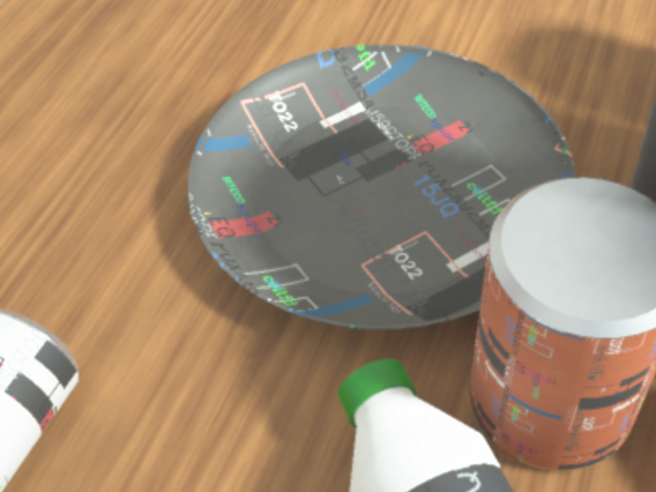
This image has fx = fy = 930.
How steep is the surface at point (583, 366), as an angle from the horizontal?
90 degrees
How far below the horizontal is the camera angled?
51 degrees
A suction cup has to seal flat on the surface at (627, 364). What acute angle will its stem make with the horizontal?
0 degrees
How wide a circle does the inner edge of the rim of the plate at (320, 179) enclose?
8 inches
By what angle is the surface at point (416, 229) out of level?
0 degrees
